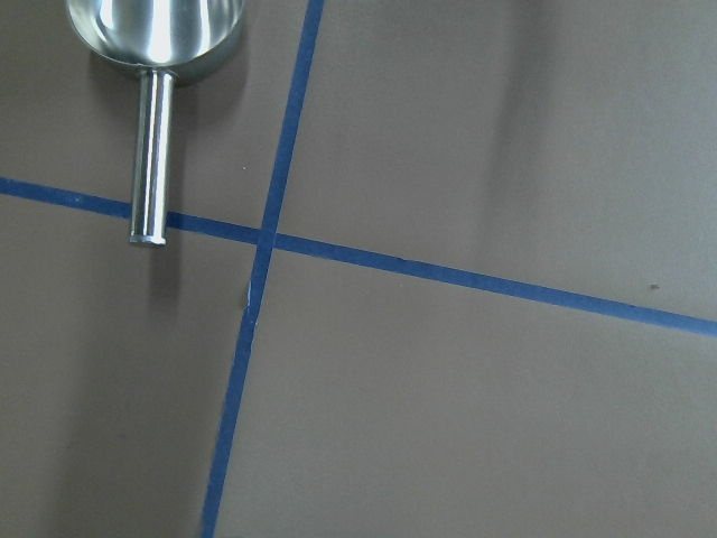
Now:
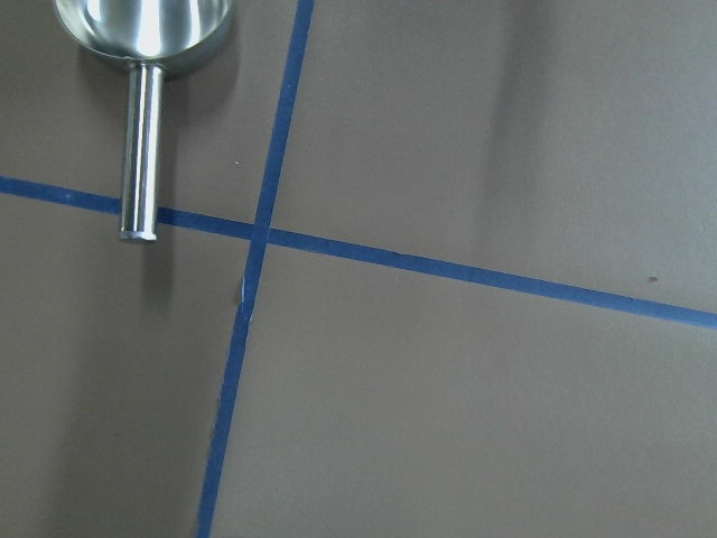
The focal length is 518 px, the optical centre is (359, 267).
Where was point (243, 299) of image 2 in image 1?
[249, 304]
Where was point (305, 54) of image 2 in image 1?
[312, 62]
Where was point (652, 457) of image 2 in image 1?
[653, 464]
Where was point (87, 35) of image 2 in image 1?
[100, 42]
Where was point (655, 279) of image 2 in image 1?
[656, 287]
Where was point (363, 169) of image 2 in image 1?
[369, 176]
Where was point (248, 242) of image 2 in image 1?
[254, 247]
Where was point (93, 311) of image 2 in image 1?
[101, 313]
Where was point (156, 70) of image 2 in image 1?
[167, 76]
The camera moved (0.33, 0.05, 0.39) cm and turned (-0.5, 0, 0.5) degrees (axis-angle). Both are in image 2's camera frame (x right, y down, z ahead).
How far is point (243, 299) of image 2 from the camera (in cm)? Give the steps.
Same point in image 1: (249, 304)
Lens distortion: small
Without the rotation = (249, 304) rotated by (0.5, 0, -0.5) degrees = (249, 300)
Disparity in x = 249 − 243 = 6 px, too small to triangulate
Depth by eye ≈ 32.3 cm
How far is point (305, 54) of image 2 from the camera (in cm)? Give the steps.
Same point in image 1: (312, 62)
Lens distortion: small
Without the rotation = (312, 62) rotated by (0.5, 0, -0.5) degrees = (310, 57)
Disparity in x = 310 − 305 = 5 px, too small to triangulate
Depth by eye ≈ 32.6 cm
